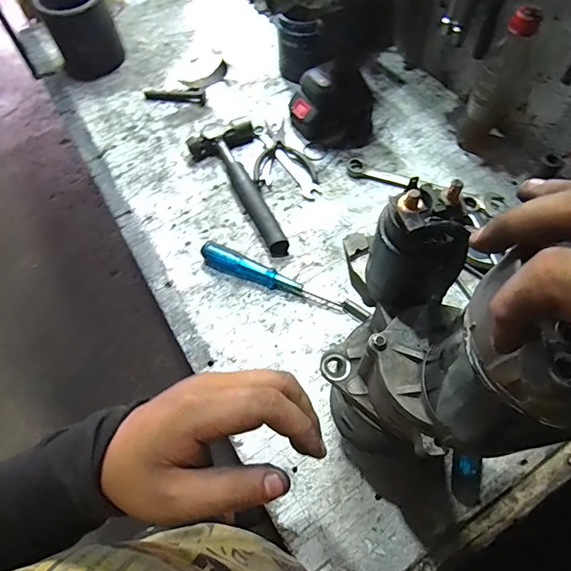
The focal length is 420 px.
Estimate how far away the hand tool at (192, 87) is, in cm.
72.0
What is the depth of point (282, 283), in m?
0.52
